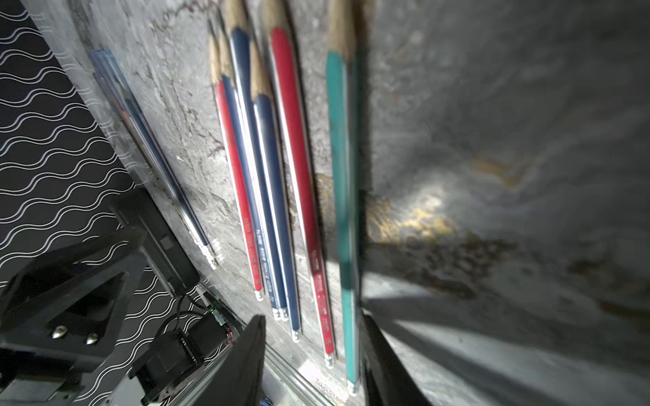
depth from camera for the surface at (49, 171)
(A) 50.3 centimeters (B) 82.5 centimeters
(A) 50.3 centimeters

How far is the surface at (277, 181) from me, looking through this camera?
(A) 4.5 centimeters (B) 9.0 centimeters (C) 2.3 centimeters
(B) 9.0 centimeters

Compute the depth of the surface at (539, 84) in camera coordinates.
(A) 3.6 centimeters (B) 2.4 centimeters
(A) 3.6 centimeters

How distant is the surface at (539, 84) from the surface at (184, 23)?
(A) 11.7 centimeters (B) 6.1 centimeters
(A) 11.7 centimeters

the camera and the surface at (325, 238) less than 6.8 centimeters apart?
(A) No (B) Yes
(A) No

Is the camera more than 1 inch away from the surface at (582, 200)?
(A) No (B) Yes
(B) Yes

